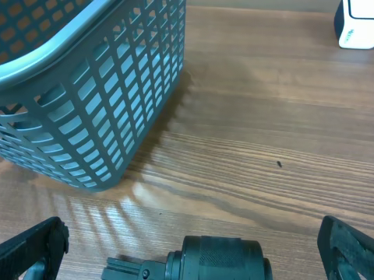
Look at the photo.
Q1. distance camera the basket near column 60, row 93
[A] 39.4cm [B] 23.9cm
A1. [B] 23.9cm

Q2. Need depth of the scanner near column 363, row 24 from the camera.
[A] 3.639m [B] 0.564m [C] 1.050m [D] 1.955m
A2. [B] 0.564m

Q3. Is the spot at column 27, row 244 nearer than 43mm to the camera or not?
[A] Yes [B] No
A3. [B] No

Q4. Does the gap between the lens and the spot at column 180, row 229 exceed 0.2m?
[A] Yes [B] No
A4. [A] Yes

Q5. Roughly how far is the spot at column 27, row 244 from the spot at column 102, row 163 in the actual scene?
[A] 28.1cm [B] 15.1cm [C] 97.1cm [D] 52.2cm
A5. [A] 28.1cm

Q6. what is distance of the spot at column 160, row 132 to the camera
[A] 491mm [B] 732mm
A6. [A] 491mm

